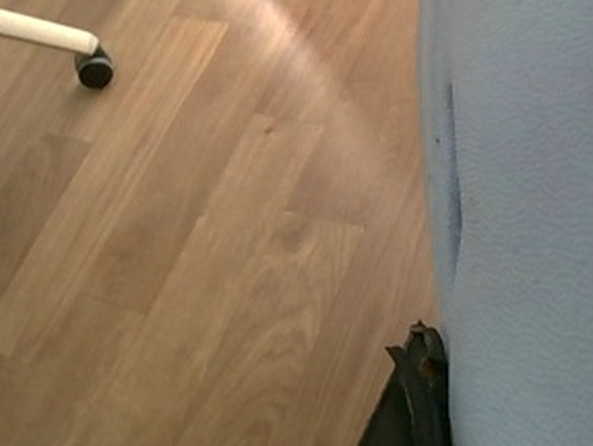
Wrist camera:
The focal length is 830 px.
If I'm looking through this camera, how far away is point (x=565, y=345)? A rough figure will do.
3in.
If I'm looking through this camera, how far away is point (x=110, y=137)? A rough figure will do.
44in.
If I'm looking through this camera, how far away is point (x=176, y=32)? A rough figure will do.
46in.
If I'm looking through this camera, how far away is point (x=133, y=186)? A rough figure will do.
41in.
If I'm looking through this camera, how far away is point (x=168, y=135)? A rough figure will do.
42in.
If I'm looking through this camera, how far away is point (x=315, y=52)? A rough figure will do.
42in.
